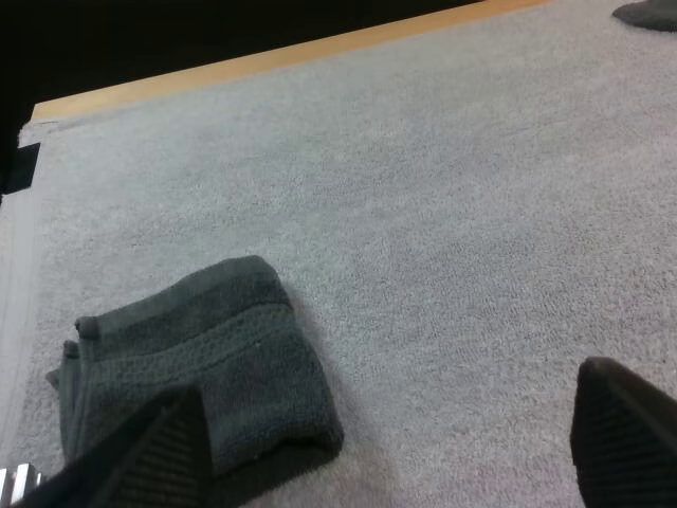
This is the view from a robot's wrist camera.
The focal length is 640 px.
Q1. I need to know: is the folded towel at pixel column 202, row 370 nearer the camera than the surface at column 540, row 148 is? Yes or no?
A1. Yes

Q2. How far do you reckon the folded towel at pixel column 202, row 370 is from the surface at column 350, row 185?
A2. 8.4 inches

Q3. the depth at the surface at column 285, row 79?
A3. 24.6 inches

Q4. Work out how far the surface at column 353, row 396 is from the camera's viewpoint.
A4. 14.1 inches

